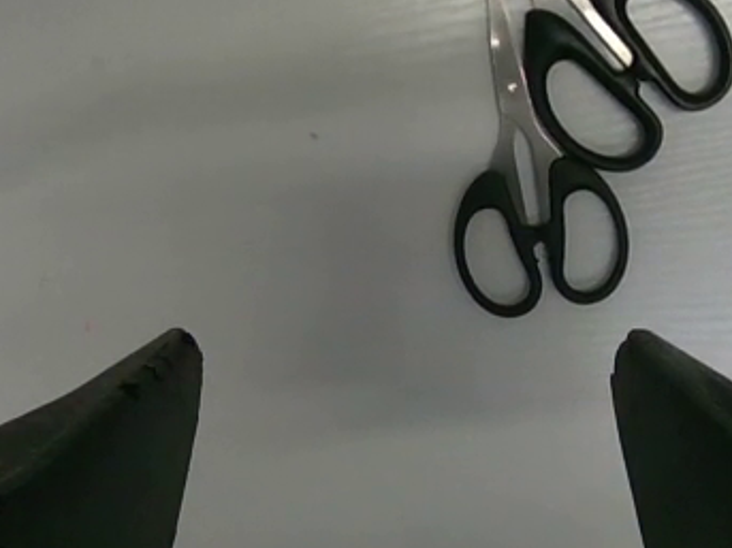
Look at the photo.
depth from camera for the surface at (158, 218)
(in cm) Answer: 30.5 centimeters
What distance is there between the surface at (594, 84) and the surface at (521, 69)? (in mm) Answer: 24 millimeters
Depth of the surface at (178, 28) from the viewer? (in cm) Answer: 28.4 centimeters
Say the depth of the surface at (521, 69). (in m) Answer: 0.268 meters
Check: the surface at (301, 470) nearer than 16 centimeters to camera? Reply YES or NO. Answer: NO
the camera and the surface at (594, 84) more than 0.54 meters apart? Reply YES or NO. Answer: NO
